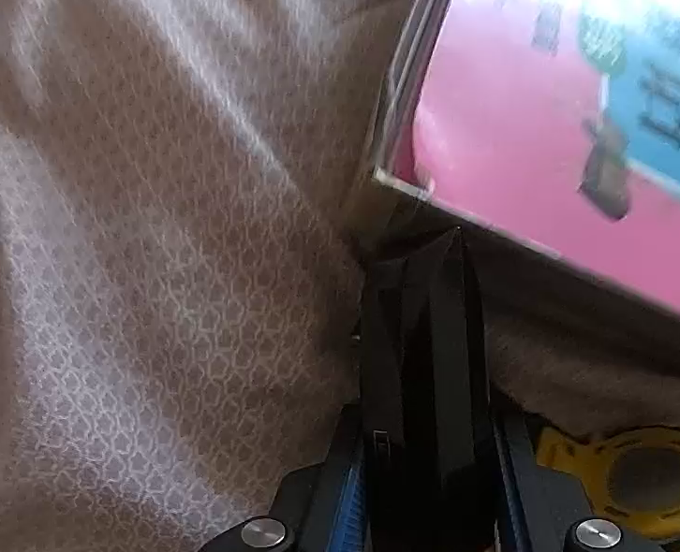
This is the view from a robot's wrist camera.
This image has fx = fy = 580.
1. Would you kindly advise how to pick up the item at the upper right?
Grip its edges gently.
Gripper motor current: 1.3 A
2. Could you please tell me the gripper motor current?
1.3 A
3. Which is nearer in depth, point (x=288, y=1) or point (x=444, y=460)?
point (x=444, y=460)
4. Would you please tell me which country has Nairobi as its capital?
Kenya
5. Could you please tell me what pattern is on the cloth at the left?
A small, honeycomb-like pattern.
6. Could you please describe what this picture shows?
A close-up from a gripper camera shows a dark, angular shape between the gripper's sides, with a pink and blue box-like item at the upper right, a yellow ring-shaped item at the lower right, and creased, patterned fabric around them.
